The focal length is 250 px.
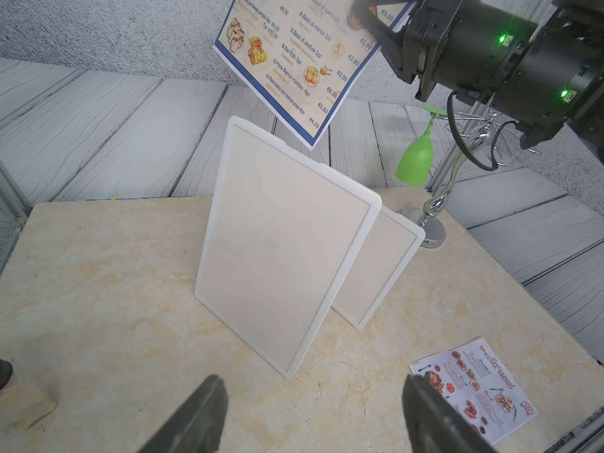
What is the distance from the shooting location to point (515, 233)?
0.719m

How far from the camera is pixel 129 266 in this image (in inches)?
17.67

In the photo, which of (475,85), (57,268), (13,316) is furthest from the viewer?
(57,268)

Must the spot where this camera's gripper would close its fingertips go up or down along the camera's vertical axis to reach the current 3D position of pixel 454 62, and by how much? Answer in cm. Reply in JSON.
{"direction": "up", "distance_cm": 17.3}

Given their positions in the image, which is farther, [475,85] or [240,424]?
[240,424]

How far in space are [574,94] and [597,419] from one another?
2.004 feet

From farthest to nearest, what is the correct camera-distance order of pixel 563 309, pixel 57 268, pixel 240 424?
pixel 563 309, pixel 57 268, pixel 240 424

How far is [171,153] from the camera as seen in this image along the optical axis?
0.573 meters

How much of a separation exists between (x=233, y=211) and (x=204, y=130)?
12.12 inches

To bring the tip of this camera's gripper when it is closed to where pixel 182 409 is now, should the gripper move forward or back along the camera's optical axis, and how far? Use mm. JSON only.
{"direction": "back", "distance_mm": 20}

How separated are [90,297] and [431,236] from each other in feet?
2.481

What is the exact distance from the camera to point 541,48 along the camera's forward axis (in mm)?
179

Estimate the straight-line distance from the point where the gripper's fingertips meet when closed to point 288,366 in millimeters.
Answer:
315

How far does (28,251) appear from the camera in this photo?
43.0cm

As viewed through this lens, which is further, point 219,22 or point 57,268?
point 219,22

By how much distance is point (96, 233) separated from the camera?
479 mm

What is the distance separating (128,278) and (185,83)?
0.362m

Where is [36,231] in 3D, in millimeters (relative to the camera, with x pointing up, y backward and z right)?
(-9, -456, -469)

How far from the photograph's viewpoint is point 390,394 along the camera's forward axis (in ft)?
1.315

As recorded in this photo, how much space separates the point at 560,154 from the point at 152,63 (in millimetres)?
951

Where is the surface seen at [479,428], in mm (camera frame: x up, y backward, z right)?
(-311, -391, 292)

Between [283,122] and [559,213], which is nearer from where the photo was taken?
[283,122]

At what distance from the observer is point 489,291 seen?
0.621m

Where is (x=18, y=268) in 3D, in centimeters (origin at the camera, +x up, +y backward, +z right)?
(-6.3, -40.8, -45.0)

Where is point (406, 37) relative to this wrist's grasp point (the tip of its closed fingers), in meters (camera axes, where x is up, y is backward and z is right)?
(0.185, -0.099, 0.075)

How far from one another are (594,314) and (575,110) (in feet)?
2.268

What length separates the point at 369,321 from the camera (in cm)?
49.0
